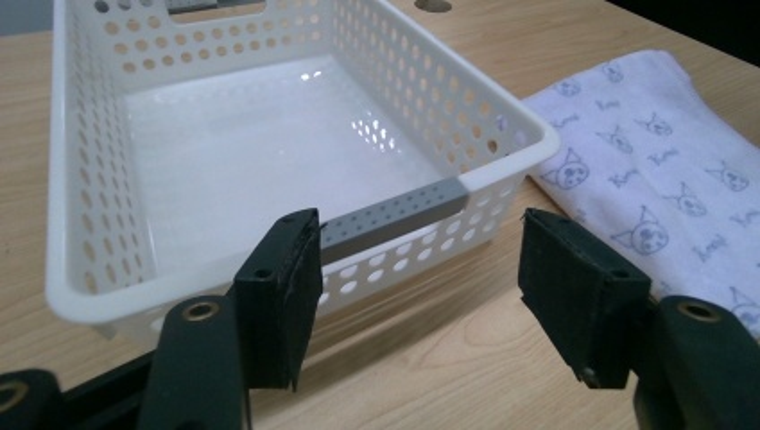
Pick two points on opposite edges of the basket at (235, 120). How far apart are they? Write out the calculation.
Actual size ≈ 19.2 cm
Edge pixels: (51, 172), (524, 172)
Size in pixels = 524 − 51 = 473 px
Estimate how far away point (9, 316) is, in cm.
19.6
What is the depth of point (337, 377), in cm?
18.5
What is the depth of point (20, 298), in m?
0.203
